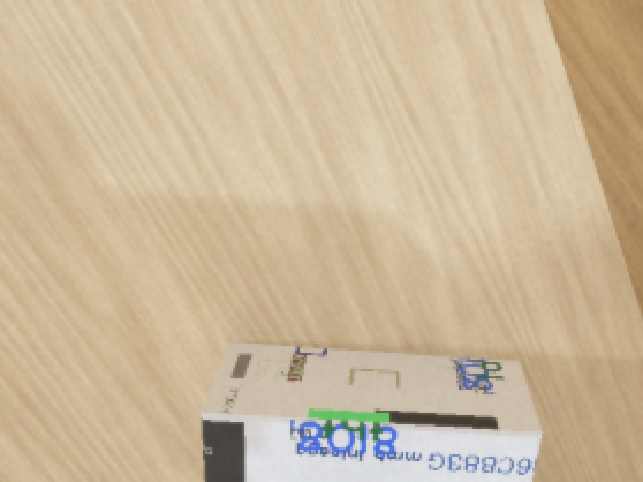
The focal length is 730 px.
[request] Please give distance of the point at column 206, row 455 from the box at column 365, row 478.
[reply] It's about 3.2 centimeters.
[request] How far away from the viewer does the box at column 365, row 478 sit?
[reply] I'd estimate 14.4 centimeters.
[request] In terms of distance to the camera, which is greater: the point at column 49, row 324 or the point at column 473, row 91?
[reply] The point at column 49, row 324, it's more distant.
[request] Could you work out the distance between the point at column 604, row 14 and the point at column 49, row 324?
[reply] It comes to 13.4 centimeters.
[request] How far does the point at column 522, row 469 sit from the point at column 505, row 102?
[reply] Approximately 7.4 centimeters.
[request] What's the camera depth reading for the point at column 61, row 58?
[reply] 15.2 centimeters.
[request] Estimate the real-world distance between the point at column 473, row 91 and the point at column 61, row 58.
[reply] Somewhere around 7.9 centimeters.
